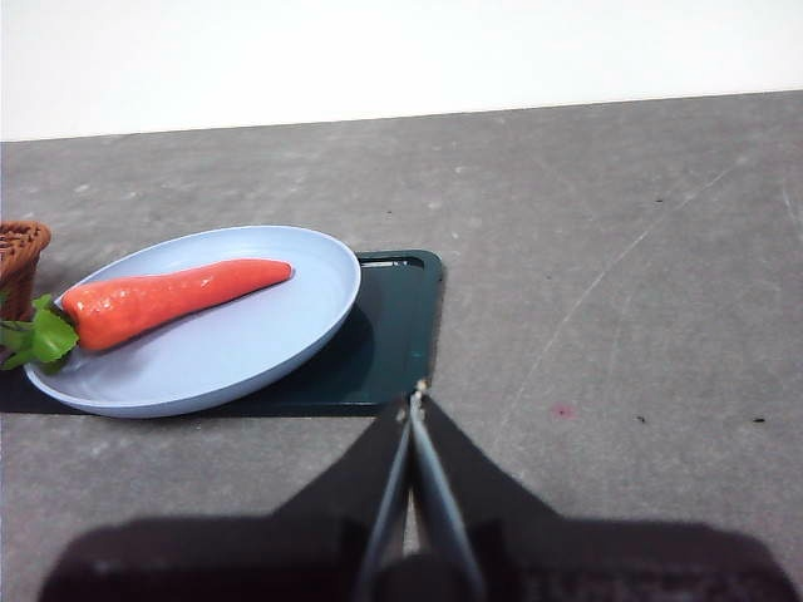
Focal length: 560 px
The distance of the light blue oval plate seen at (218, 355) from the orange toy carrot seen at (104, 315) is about 6.8 centimeters.
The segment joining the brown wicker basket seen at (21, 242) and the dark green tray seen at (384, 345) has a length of 25.0 centimeters.
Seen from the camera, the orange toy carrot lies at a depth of 33.1 centimeters.
